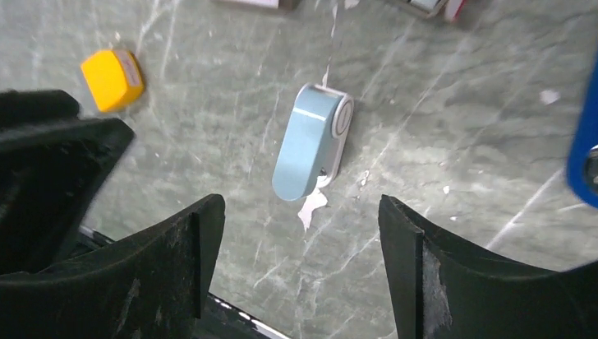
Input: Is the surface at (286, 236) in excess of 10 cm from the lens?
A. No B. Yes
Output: B. Yes
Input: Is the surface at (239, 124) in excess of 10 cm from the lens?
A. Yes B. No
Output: A. Yes
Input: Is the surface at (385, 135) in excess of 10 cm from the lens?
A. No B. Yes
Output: B. Yes
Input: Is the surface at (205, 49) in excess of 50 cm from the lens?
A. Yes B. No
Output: B. No
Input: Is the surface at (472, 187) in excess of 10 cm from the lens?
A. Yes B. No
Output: A. Yes
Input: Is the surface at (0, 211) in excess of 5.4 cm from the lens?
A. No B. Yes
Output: B. Yes
